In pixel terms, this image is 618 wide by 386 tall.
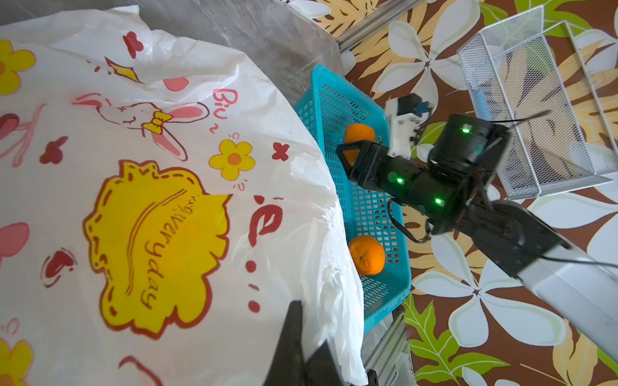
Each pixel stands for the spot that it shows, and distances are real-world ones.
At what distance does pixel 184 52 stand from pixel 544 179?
24.33 inches

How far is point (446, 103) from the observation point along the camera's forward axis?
539 mm

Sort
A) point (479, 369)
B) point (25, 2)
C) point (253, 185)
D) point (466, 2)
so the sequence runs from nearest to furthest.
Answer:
point (253, 185) < point (25, 2) < point (466, 2) < point (479, 369)

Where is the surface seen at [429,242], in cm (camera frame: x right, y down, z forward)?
(29.9, 11.5, 59.5)

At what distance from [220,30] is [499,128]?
383 millimetres

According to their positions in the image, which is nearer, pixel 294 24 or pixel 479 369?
pixel 294 24

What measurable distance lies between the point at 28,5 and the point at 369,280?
54.5 cm

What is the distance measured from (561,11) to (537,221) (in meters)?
0.437

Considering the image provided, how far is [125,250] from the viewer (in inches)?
5.04

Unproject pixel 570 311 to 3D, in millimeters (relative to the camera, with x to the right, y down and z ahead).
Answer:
(245, 104, 231)

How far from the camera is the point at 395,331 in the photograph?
61.4 cm

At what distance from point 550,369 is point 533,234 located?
44.7cm

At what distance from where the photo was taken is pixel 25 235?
0.411ft

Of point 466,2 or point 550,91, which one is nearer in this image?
point 550,91

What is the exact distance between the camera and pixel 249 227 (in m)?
0.140

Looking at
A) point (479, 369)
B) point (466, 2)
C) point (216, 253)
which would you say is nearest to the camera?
point (216, 253)

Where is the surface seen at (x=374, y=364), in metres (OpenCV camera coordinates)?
(0.138, 0.342, 0.512)

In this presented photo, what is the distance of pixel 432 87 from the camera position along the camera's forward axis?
555 millimetres

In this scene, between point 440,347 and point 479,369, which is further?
point 440,347

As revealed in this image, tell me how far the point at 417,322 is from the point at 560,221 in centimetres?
37.4

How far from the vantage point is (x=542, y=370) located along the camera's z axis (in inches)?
19.14

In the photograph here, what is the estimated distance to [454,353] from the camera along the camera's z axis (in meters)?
0.586

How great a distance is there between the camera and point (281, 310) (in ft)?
0.347
